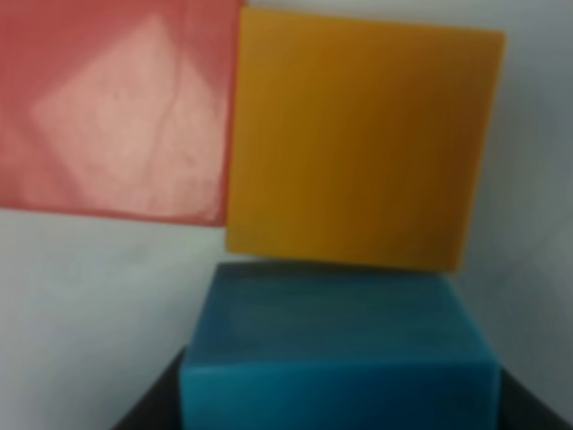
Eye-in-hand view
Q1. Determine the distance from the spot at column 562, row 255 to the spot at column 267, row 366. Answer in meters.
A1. 0.087 m

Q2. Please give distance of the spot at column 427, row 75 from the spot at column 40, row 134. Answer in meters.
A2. 0.065 m

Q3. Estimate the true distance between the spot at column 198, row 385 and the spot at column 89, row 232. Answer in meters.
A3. 0.064 m

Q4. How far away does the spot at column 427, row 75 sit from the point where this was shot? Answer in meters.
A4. 0.105 m

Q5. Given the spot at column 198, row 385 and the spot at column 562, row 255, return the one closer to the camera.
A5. the spot at column 198, row 385

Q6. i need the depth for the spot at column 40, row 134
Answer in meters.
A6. 0.109 m

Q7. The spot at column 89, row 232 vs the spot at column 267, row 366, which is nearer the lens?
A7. the spot at column 267, row 366

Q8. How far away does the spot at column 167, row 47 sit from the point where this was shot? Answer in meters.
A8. 0.108 m

